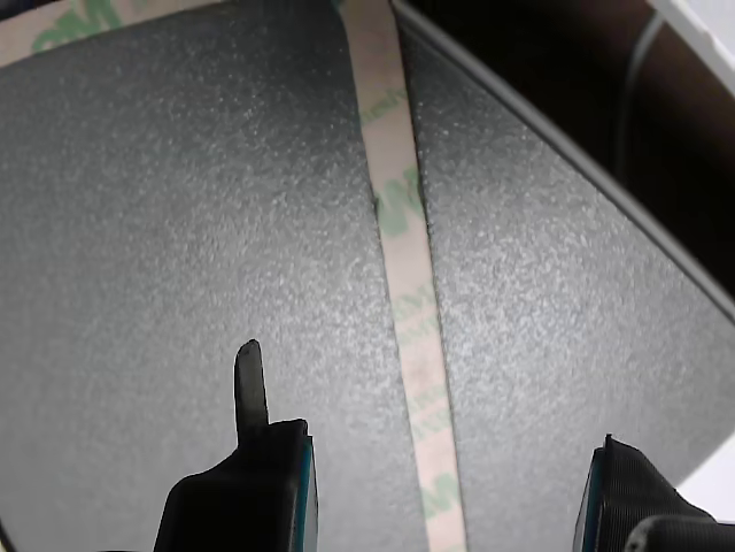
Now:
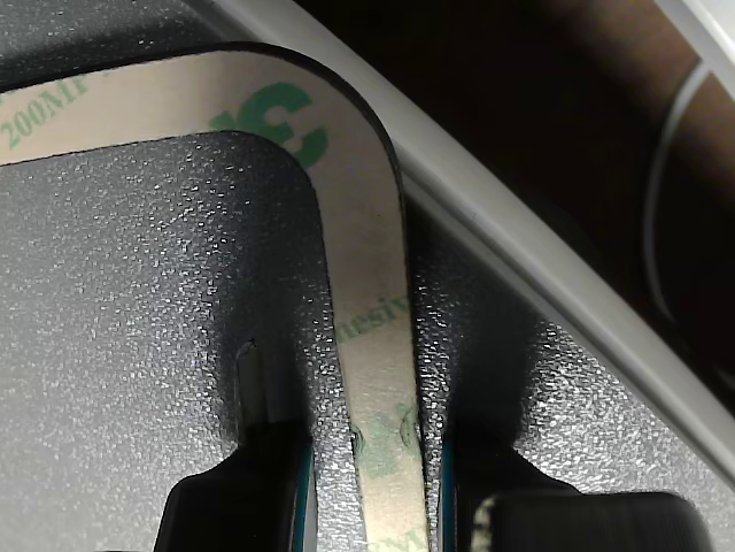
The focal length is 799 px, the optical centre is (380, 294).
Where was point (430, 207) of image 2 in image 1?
[415, 32]
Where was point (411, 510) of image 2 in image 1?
[422, 266]
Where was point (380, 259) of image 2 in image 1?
[386, 63]
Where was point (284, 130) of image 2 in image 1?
out of view
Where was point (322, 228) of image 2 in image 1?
[346, 48]
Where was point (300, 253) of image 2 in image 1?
[333, 66]
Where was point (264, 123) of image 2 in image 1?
out of view
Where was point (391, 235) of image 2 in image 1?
[391, 47]
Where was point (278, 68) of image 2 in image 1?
out of view
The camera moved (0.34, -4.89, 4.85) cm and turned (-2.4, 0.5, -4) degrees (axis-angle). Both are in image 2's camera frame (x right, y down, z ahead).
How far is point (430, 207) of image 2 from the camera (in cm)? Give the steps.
Same point in image 1: (415, 32)
Lens distortion: too large to triangulate
Estimated depth ≈ 10.7 cm
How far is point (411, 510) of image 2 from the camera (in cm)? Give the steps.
Same point in image 1: (422, 266)
Lens distortion: too large to triangulate
Estimated depth ≈ 12.9 cm
